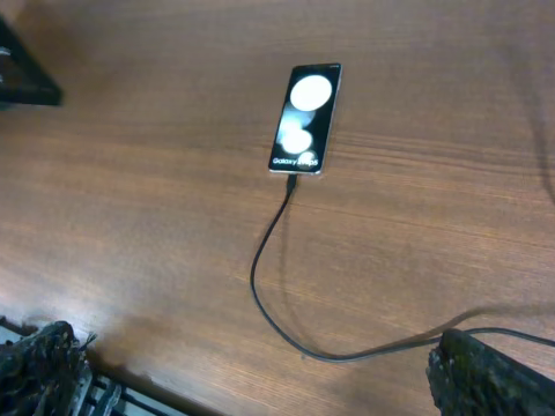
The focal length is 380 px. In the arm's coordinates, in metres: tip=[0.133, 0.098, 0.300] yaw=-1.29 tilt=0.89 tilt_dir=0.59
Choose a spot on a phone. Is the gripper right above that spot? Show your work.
Phone: pixel (302, 134)
Spot straight below the gripper: (374, 362)
Gap right in the image ≈ -0.059 m
Gap up in the image ≈ 0.274 m
Image right, in the arm's axes = (cos(yaw), sin(yaw)) = (cos(-1.29), sin(-1.29)) = (0.277, -0.961)
Image up, in the arm's axes = (-sin(yaw), cos(yaw)) = (0.961, 0.277)
Move = gap right · image right + gap up · image up = -0.059 · (0.277, -0.961) + 0.274 · (0.961, 0.277) = (0.247, 0.133) m
Goal = tip + move = (0.133, 0.098) + (0.247, 0.133) = (0.380, 0.231) m
Length of the move = √(0.247² + 0.133²) = 0.281 m
Lined up (within 0.02 m)? 0.281 ≥ 0.02, so no
